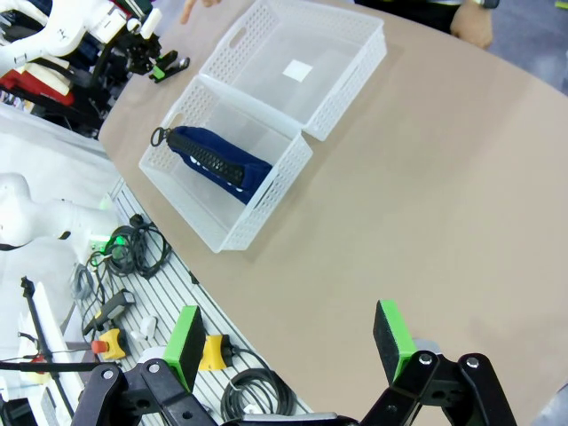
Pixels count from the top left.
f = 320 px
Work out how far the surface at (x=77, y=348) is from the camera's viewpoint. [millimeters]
The camera is 1201 millimeters from the surface at (x=77, y=348).
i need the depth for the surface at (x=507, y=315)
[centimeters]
32.0 centimeters, roughly.
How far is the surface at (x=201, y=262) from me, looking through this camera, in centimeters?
56.1 centimeters from the camera.
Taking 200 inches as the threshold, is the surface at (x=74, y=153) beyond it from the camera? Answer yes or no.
No
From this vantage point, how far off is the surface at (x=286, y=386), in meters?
It's about 0.561 meters away.
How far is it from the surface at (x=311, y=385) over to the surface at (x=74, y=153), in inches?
82.4 inches or so.
